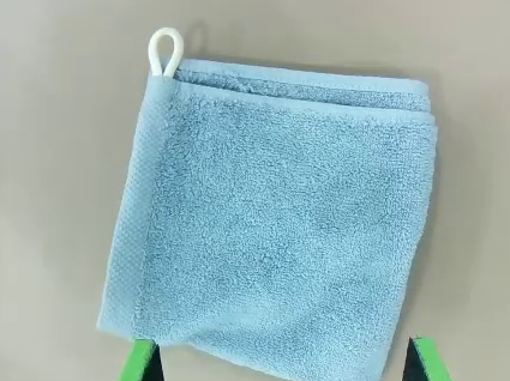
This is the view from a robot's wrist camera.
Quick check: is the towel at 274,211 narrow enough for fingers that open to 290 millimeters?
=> yes
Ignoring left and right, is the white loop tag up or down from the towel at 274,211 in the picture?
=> up
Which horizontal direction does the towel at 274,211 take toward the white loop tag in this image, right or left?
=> left
